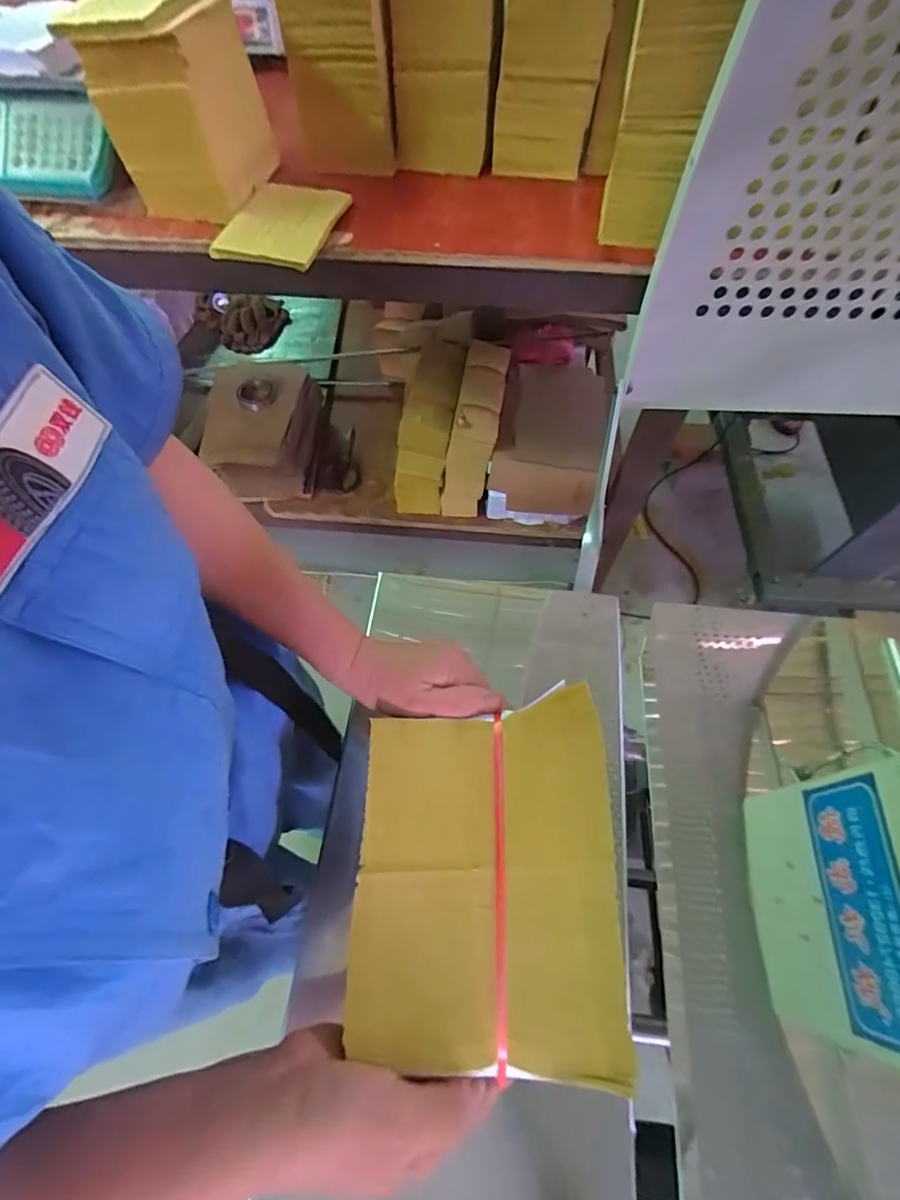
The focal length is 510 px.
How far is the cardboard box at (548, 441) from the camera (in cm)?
99.1
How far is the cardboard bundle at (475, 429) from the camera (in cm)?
101.9
